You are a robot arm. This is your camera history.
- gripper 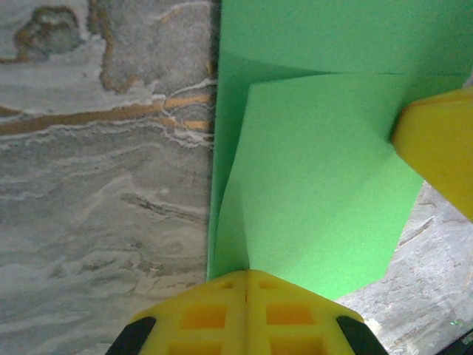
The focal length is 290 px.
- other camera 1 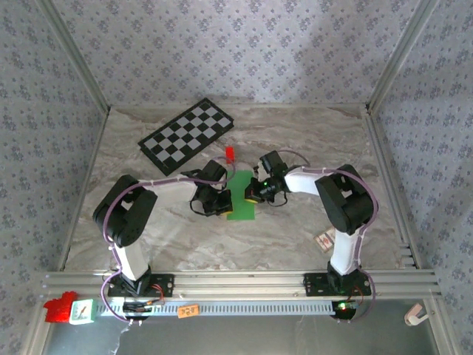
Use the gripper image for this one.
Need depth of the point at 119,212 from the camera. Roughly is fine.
About 6 centimeters.
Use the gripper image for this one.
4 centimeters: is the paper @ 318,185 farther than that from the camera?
Yes
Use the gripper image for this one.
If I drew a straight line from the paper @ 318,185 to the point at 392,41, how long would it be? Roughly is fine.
approx 4 centimeters
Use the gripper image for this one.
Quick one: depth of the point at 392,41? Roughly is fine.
Depth: 8 centimeters.
